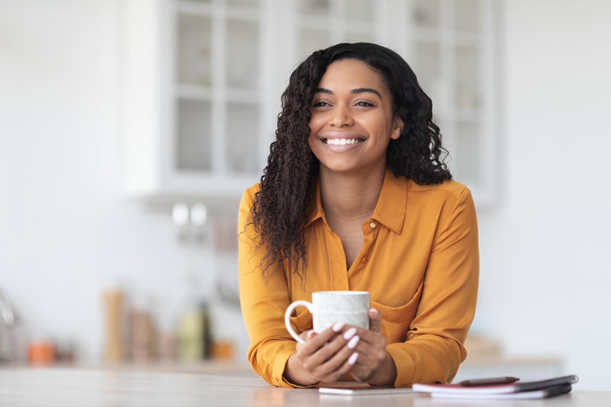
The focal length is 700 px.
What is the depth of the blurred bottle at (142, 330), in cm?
318.0
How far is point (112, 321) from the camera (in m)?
3.139
